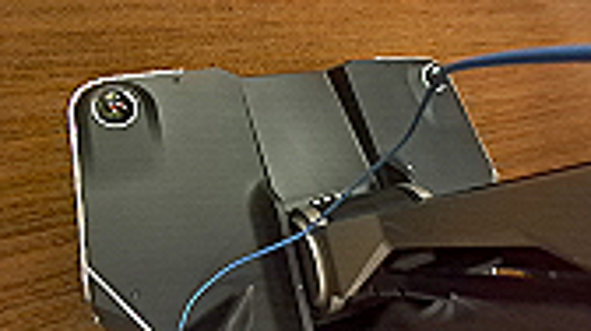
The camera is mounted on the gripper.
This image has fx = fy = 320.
**Question:** Which is closer to where the photo was taken from, pixel 557,135 or pixel 251,153?
**Answer:** Pixel 251,153

**Question:** Which is closer to where the photo was taken from, pixel 240,181 or pixel 188,51?
**Answer:** Pixel 240,181

**Question:** Which is closer to where the photo was taken from, pixel 248,265 or pixel 350,237?
**Answer:** Pixel 350,237

